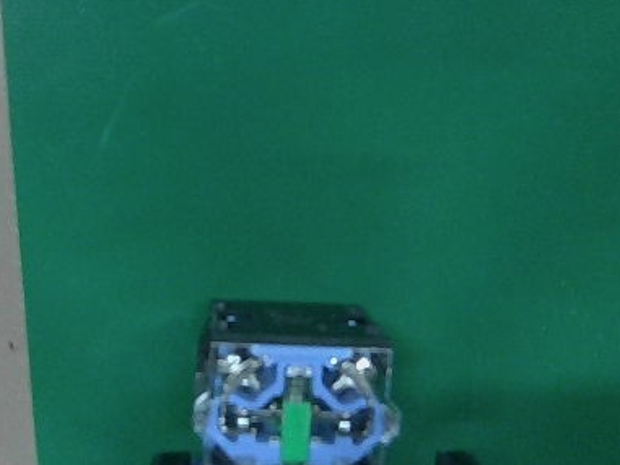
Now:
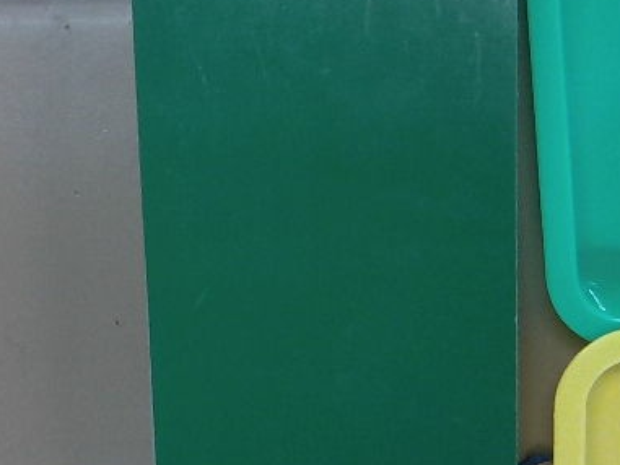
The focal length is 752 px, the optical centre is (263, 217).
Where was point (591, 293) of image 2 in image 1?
out of view
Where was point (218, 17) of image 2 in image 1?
out of view
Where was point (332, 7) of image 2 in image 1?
out of view
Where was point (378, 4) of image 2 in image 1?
out of view
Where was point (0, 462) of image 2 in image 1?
out of view
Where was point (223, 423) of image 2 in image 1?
out of view
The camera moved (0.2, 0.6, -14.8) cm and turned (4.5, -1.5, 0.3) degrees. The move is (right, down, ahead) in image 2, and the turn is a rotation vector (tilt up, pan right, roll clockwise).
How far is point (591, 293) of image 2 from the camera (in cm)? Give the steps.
Same point in image 1: out of view, so can't triangulate
Depth ≈ 35.3 cm
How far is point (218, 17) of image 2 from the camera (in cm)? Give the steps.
Same point in image 1: out of view, so can't triangulate
Depth ≈ 29.1 cm
